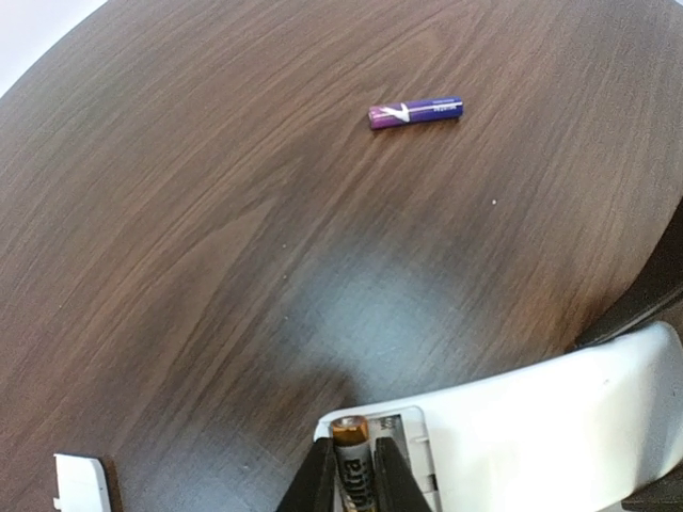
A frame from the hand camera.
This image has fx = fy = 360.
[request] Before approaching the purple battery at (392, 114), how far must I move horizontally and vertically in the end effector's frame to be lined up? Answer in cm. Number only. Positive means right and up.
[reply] [1.6, 8.7]
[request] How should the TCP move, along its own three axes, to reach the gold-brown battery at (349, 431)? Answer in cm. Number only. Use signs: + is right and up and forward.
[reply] [-0.1, 1.1, -0.1]
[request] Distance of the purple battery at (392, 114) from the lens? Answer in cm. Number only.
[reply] 14.7
